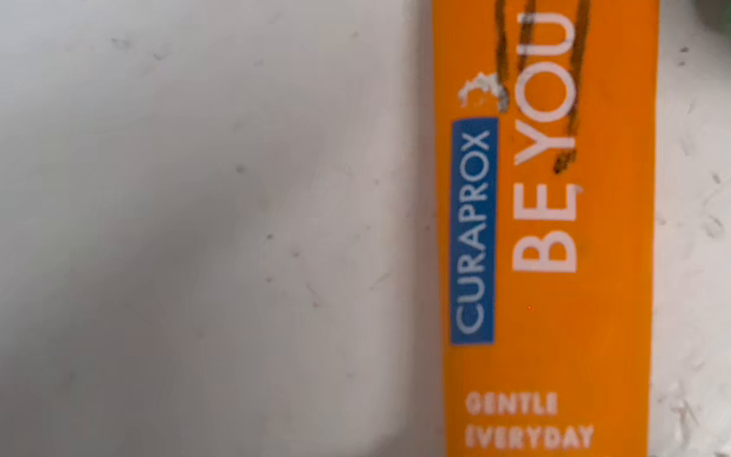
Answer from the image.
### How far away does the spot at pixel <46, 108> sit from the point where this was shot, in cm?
From the viewpoint of this photo, the spot at pixel <46, 108> is 13.0 cm away.

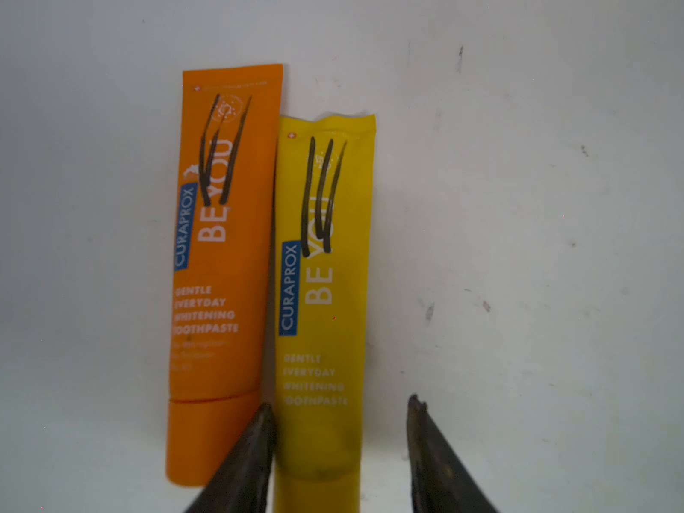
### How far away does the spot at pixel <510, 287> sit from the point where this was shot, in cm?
From the viewpoint of this photo, the spot at pixel <510, 287> is 12.7 cm away.

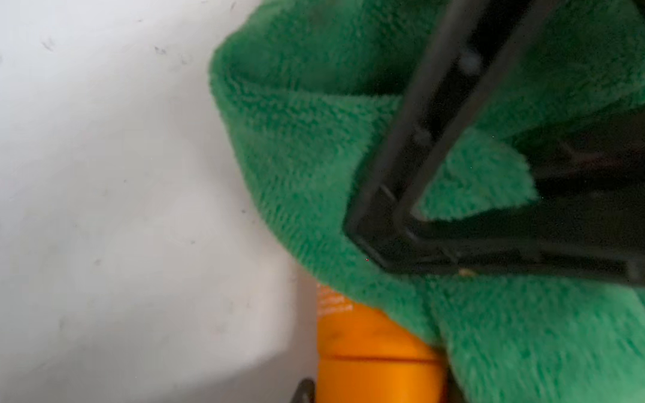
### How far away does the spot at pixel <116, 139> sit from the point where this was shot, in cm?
From the viewpoint of this photo, the spot at pixel <116, 139> is 11.7 cm away.

